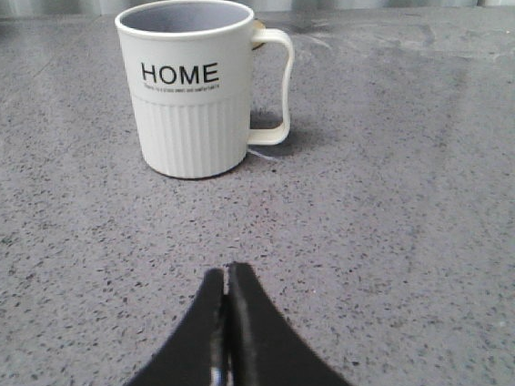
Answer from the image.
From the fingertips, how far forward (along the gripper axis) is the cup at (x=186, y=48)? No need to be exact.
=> ~16 centimeters.
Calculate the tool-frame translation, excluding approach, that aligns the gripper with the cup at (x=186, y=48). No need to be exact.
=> Left 2 centimeters, up 5 centimeters.
